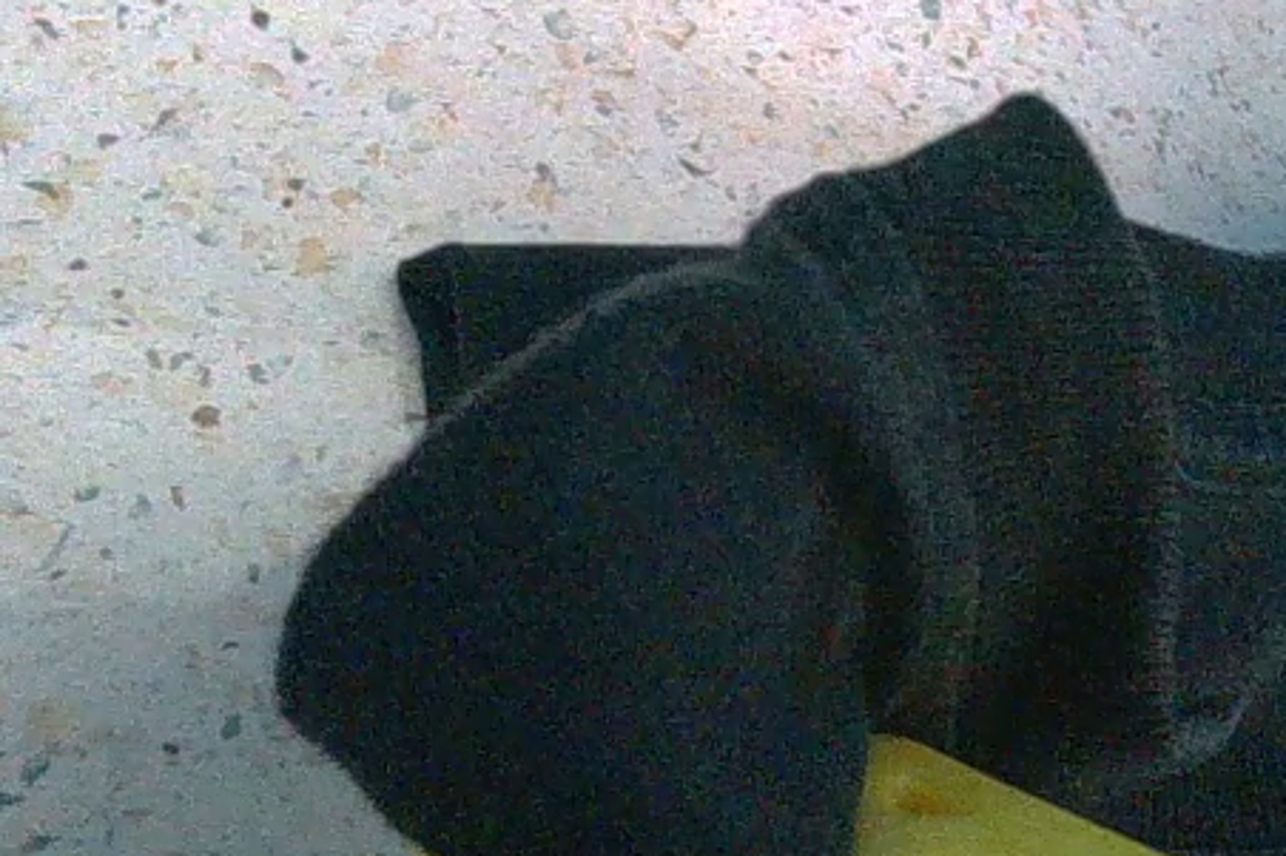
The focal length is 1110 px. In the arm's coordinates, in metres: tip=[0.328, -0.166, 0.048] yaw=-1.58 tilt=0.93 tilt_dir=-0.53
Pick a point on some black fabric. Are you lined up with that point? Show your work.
Black fabric: at (1014, 425)
Where the gripper would land if lowered vertically: (615, 786)
Gap right in the image: about 0.011 m
Gap up in the image: about 0.031 m
Image right, in the arm's axes = (cos(yaw), sin(yaw)) = (cos(-1.58), sin(-1.58)) = (-0.009, -1.000)
Image up, in the arm's axes = (-sin(yaw), cos(yaw)) = (1.000, -0.009)
Move = gap right * image right + gap up * image up = 0.011 * (-0.009, -1.000) + 0.031 * (1.000, -0.009) = (0.031, -0.011) m
Goal = tip + move = (0.328, -0.166) + (0.031, -0.011) = (0.359, -0.177) m
Length of the move = sqrt(0.031^2 + (-0.011)^2) = 0.033 m
Lined up (within 0.02 m)? 0.033 >= 0.02, so no
